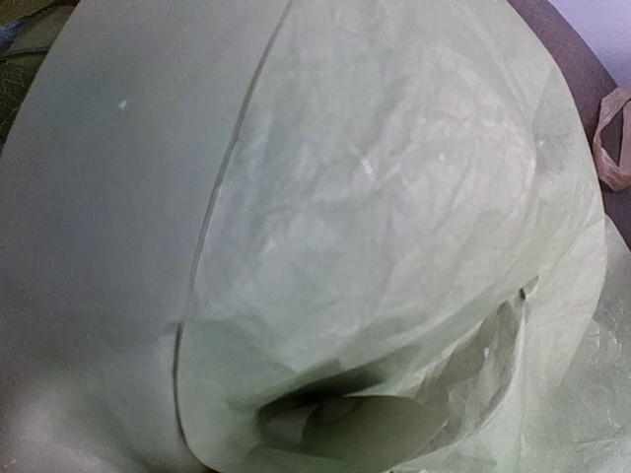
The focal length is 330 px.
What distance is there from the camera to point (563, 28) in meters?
0.315

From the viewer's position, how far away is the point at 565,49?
0.285m

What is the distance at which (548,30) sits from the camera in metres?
0.286

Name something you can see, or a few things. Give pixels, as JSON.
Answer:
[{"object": "beige ribbon", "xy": [611, 139]}]
